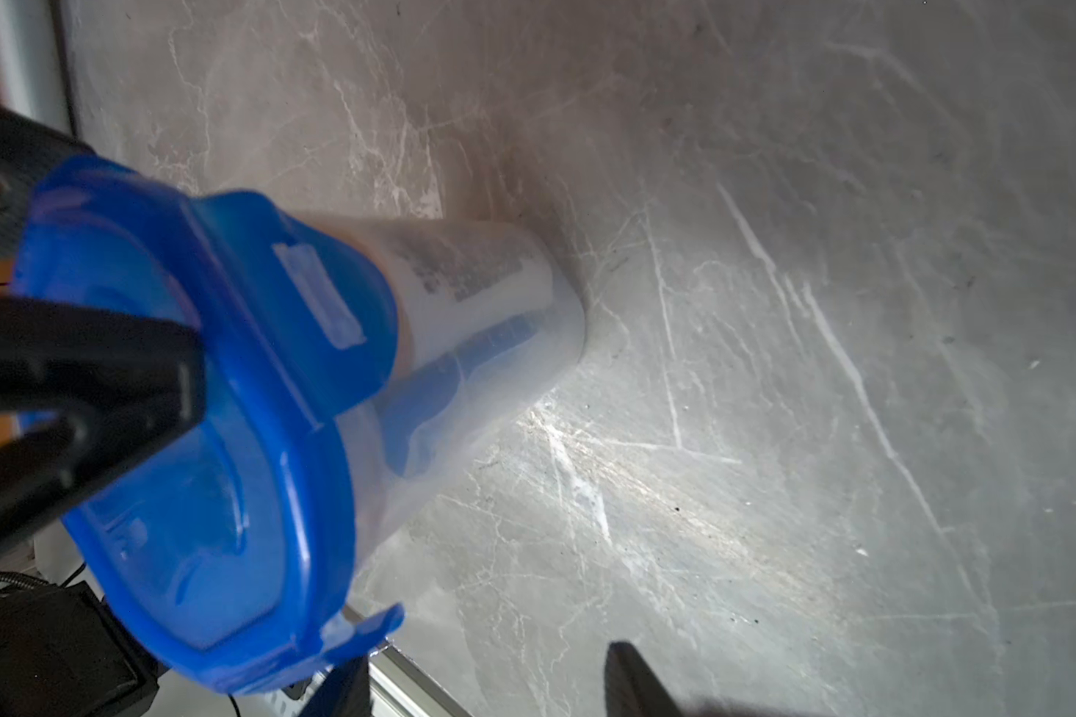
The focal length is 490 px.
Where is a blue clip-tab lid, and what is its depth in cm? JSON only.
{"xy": [134, 259], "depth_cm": 6.9}
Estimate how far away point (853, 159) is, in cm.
14.3
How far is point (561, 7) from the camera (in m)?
0.168
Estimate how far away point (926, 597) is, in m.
0.162
